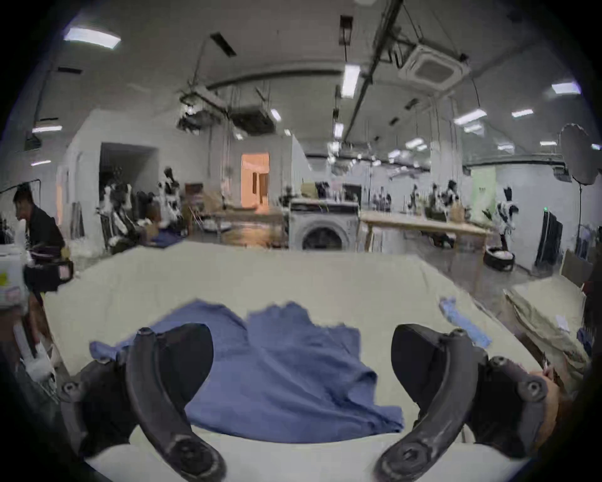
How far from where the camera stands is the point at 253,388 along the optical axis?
0.833 ft

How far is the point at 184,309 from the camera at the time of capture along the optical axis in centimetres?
43.7

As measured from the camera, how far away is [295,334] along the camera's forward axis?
40.2cm

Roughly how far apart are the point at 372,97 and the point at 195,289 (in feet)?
27.54

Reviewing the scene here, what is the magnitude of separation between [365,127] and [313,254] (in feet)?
30.17

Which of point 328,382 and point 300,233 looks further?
point 300,233

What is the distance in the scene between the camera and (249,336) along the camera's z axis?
0.38 meters

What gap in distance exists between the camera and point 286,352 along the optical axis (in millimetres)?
347

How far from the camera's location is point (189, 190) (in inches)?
180.72

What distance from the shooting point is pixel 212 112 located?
451.8 centimetres

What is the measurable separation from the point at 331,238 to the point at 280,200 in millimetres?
1666

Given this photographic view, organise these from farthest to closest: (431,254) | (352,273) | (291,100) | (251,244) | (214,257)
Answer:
(291,100) > (431,254) > (251,244) > (214,257) > (352,273)

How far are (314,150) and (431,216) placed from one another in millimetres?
7592

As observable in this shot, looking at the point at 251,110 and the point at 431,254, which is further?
the point at 251,110

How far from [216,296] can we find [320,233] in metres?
1.10

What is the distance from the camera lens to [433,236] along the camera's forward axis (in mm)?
3359

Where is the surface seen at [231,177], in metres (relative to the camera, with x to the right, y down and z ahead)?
(-2.646, -2.416, 6.205)

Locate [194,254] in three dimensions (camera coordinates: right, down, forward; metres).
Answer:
(-0.635, 0.077, 0.939)

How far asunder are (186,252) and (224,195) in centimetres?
107.9

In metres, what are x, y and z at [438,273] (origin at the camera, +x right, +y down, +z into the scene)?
(0.733, 0.174, 0.760)

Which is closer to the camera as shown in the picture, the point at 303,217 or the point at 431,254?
the point at 303,217

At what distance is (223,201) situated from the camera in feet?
5.94

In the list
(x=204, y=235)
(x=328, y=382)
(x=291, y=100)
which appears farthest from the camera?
(x=291, y=100)
